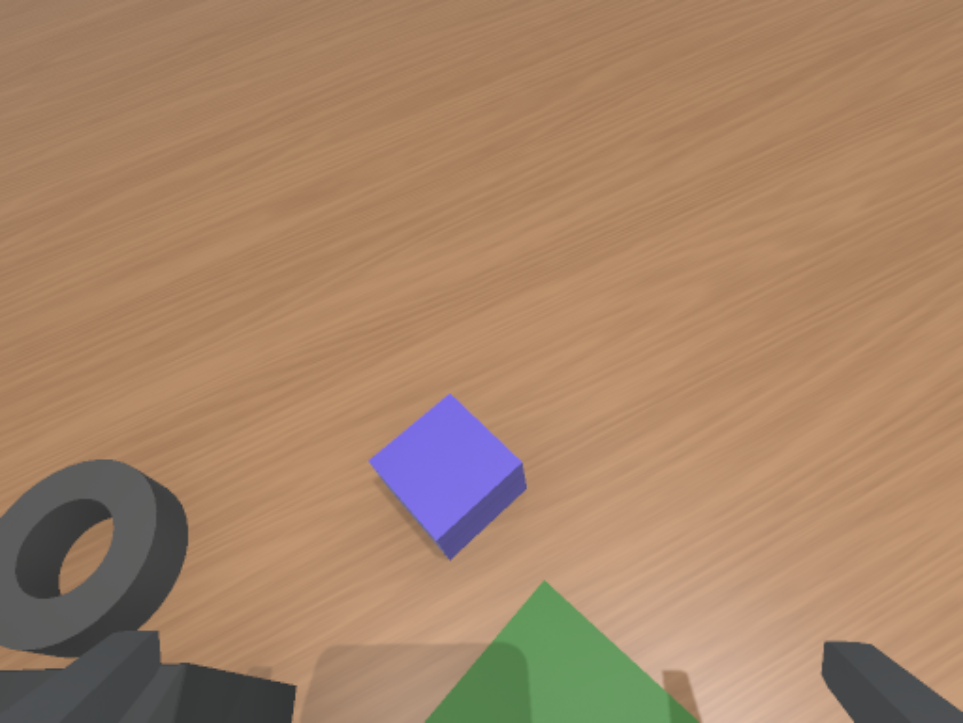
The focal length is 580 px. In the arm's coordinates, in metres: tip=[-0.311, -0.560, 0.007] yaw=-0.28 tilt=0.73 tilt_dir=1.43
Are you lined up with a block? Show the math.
Block: at (450, 475)
Where the gripper would land, going straight down: (525, 691)
Offset right in the image ≈ -0.022 m
Offset up in the image ≈ 0.057 m
Image right, in the arm's axes = (cos(yaw), sin(yaw)) = (cos(-0.28), sin(-0.28)) = (0.961, -0.276)
Image up, in the arm's axes = (-sin(yaw), cos(yaw)) = (0.276, 0.961)
Move = offset right × image right + offset up × image up = -0.022 × (0.961, -0.276) + 0.057 × (0.276, 0.961) = (-0.005, 0.061) m
Target = tip + move = (-0.311, -0.560) + (-0.005, 0.061) = (-0.316, -0.499) m
Distance to move = √((-0.005)² + 0.061²) = 0.061 m
Lined up (within 0.02 m)? 0.061 ≥ 0.02, so no
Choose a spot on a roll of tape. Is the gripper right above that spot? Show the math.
Roll of tape: at (119, 580)
Where the gripper would land, going straight down: (525, 691)
Offset right in the image ≈ -0.124 m
Offset up in the image ≈ 0.027 m
Image right, in the arm's axes = (cos(yaw), sin(yaw)) = (cos(-0.28), sin(-0.28)) = (0.961, -0.276)
Image up, in the arm's axes = (-sin(yaw), cos(yaw)) = (0.276, 0.961)
Move = offset right × image right + offset up × image up = -0.124 × (0.961, -0.276) + 0.027 × (0.276, 0.961) = (-0.112, 0.060) m
Target = tip + move = (-0.311, -0.560) + (-0.112, 0.060) = (-0.423, -0.500) m
Distance to move = √((-0.112)² + 0.060²) = 0.127 m
Lined up (within 0.02 m)? 0.127 ≥ 0.02, so no
